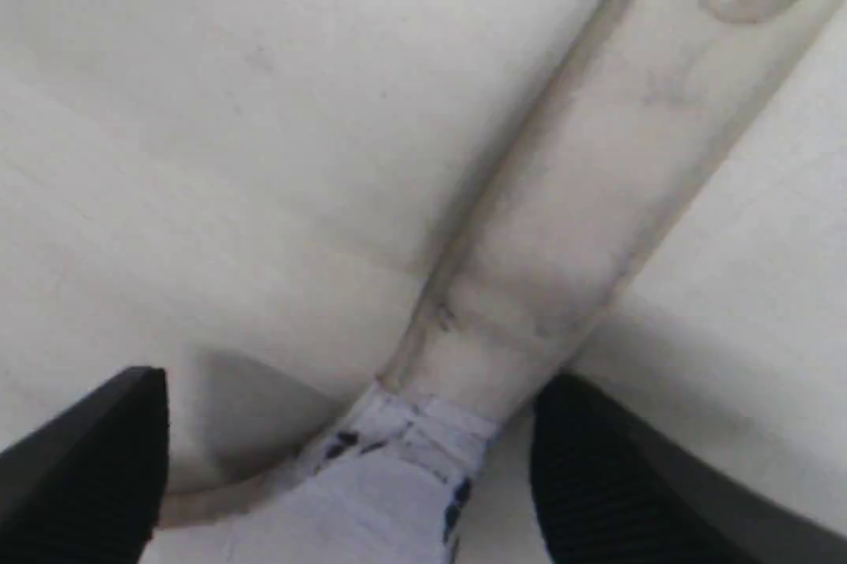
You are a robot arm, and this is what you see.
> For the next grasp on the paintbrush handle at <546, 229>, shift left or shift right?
right
